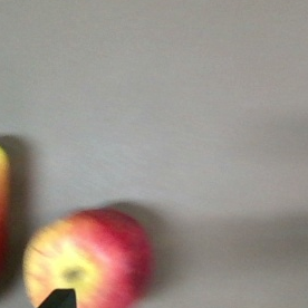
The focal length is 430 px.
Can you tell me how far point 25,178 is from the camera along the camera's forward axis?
0.326m

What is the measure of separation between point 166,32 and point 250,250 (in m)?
0.162

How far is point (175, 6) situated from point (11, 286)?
0.229 m

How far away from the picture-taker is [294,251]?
0.284 metres

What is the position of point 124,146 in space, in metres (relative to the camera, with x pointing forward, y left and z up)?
(0.310, 0.020, 0.005)

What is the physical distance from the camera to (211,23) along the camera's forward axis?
0.297 m

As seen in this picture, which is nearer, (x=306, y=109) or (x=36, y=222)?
(x=306, y=109)

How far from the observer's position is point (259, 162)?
11.39 inches

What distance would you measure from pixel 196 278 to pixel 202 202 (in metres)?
0.053

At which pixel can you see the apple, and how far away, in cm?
(88, 266), 25.0 cm

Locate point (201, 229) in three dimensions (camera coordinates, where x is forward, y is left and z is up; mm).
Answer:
(298, -33, -52)

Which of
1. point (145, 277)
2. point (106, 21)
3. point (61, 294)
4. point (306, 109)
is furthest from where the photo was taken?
point (106, 21)

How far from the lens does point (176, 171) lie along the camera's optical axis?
0.302 m

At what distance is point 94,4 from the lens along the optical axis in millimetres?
315

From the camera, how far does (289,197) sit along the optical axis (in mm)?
285

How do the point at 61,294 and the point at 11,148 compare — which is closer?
the point at 61,294

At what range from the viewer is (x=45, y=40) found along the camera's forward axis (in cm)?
32.3

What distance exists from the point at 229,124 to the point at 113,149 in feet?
0.272
